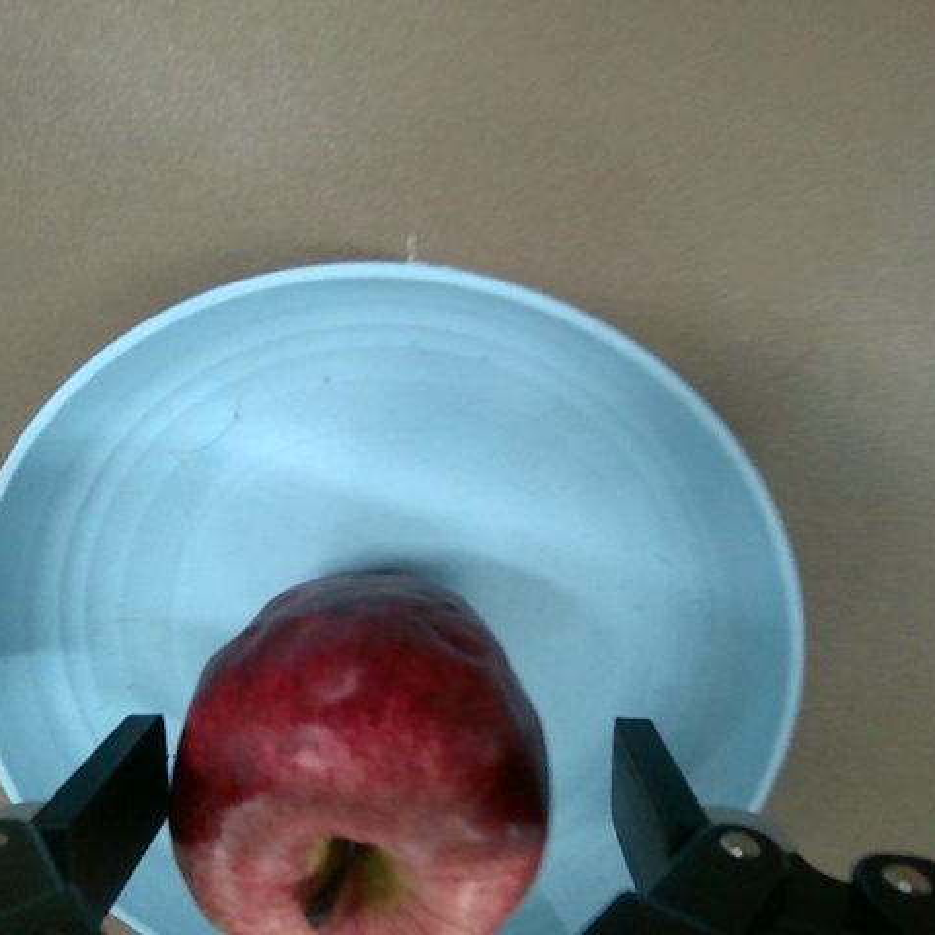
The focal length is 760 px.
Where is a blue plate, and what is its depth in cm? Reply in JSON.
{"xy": [441, 423], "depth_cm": 18.4}
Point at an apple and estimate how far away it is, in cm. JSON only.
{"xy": [359, 784], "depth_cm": 11.7}
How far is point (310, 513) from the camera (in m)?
0.192
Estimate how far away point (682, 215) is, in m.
0.175
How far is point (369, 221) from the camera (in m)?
0.176
